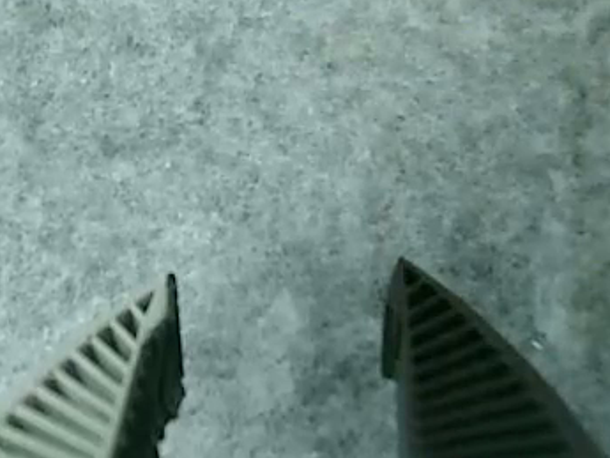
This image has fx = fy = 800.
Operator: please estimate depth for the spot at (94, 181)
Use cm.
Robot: Maybe 14.9 centimetres.
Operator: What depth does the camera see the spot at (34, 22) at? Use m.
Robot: Somewhere near 0.157 metres.
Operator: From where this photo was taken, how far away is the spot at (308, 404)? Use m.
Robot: I'd estimate 0.136 metres.
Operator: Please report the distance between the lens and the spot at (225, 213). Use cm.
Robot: Looks like 14.4 centimetres.
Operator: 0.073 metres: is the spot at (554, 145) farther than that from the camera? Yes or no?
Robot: yes
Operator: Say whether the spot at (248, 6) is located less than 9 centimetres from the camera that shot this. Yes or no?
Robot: no
